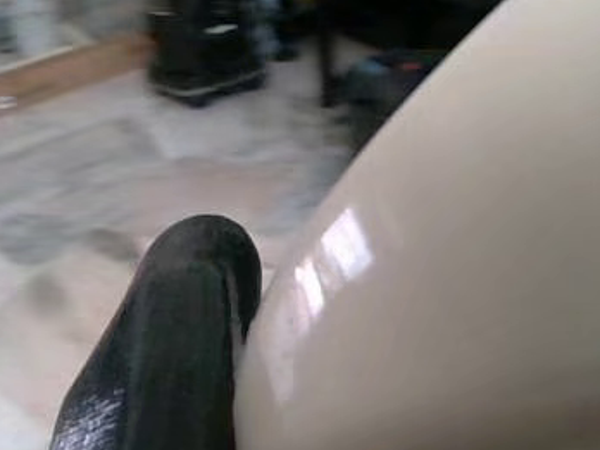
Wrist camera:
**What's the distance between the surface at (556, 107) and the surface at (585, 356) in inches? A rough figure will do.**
around 1in

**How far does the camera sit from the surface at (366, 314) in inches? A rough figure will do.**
around 3in

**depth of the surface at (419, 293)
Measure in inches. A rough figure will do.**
around 3in

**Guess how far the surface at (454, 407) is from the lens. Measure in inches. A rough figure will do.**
around 3in

